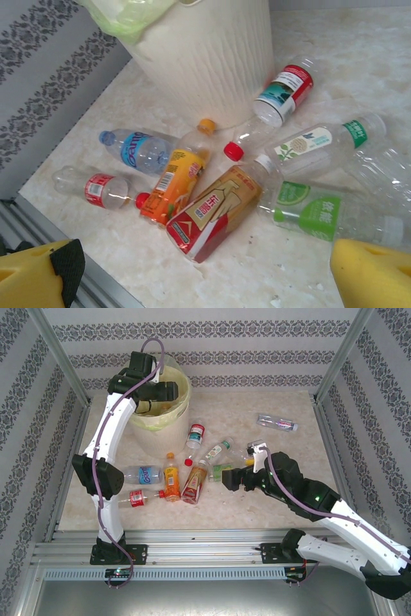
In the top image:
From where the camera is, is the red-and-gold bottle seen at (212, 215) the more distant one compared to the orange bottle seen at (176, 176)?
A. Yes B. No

B. No

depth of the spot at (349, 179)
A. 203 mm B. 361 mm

B. 361 mm

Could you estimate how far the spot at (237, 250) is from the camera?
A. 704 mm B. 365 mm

B. 365 mm

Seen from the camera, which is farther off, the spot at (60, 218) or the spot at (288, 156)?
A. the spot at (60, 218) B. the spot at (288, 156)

A. the spot at (60, 218)

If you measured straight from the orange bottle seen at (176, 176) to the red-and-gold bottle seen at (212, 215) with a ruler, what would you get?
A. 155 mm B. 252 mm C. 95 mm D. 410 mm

C. 95 mm

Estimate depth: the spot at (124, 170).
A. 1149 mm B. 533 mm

B. 533 mm

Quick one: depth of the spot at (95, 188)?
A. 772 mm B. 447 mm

B. 447 mm

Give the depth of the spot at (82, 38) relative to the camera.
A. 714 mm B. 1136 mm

A. 714 mm

